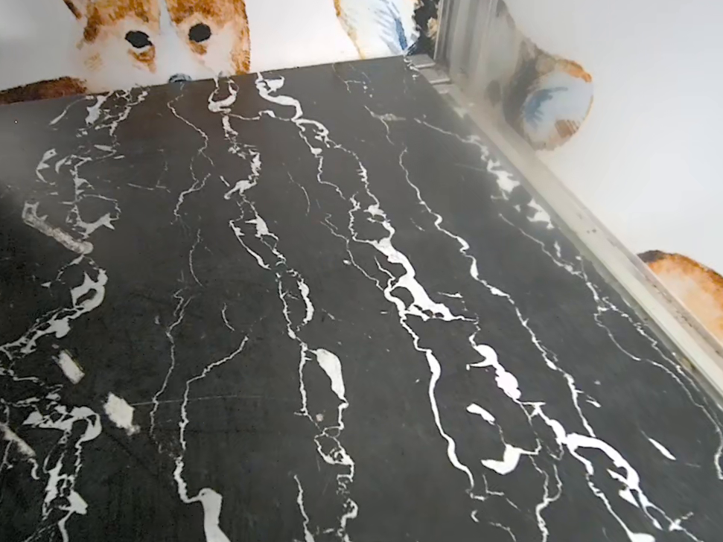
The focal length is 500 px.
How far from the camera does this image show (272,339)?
22.1cm

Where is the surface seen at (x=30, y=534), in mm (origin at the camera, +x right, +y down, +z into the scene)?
(-112, 83, 158)

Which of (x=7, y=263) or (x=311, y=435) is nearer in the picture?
(x=311, y=435)

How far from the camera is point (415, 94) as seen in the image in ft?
1.277

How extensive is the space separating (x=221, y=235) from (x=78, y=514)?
0.145 m

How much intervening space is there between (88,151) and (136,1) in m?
0.133

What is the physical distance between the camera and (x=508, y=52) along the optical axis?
1.420ft

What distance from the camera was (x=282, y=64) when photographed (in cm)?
44.9

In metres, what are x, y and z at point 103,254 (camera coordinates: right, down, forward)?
(-0.133, -0.007, 0.257)

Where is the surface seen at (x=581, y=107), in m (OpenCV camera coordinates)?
(0.153, -0.104, 0.368)

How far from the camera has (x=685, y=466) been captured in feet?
0.602

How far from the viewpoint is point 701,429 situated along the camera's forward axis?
0.195m

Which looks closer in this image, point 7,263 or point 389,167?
point 7,263

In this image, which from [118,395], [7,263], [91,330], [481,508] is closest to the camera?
[481,508]

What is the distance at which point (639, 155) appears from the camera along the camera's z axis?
1.070 feet

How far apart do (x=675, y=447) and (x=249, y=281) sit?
19.4 centimetres

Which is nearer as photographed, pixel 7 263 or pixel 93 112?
pixel 7 263

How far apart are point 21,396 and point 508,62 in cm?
40.7

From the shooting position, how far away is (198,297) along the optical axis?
237mm

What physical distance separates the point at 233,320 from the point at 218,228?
0.214 feet

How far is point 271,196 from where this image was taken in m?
0.296

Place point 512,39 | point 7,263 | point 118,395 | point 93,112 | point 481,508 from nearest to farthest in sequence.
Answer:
point 481,508 → point 118,395 → point 7,263 → point 93,112 → point 512,39

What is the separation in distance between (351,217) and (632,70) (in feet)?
0.640
